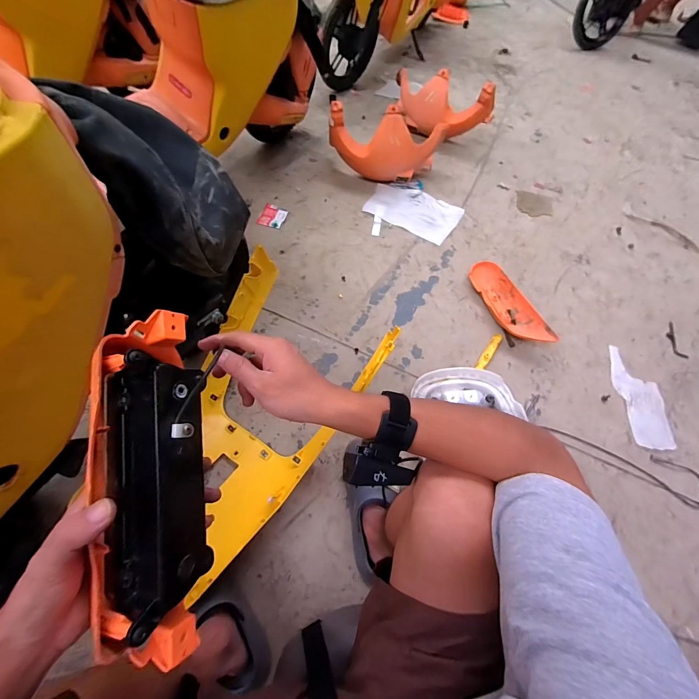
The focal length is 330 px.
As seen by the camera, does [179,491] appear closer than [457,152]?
Yes

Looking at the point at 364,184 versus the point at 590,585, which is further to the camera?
the point at 364,184

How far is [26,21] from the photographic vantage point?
927mm

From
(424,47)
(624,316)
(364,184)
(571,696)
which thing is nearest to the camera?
(571,696)

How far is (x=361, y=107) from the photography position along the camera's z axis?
1.57m

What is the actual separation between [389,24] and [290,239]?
129.2 centimetres

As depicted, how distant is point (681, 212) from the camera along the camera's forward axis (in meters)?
1.32

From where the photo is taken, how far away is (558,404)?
86.0 centimetres

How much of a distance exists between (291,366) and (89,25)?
1.45 meters

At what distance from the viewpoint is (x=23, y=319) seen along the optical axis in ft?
1.11

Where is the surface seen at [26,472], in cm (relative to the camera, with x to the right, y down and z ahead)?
(-43.7, 16.6, 45.3)

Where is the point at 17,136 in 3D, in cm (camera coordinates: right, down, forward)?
(-27.5, -17.6, 27.6)

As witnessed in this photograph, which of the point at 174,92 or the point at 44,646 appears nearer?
the point at 44,646

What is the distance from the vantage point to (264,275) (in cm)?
74.8

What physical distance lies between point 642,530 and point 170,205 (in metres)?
1.08

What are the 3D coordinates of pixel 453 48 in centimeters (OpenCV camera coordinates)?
(63.2, -183.3, 203.4)

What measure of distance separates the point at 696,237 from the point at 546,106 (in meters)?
0.98

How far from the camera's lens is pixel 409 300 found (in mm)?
1006

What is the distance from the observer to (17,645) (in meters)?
0.21

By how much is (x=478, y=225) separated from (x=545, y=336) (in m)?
0.51

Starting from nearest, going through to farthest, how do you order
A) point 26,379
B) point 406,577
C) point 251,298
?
point 406,577
point 26,379
point 251,298

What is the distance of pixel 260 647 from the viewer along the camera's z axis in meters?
0.56

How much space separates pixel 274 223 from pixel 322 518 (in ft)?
2.98
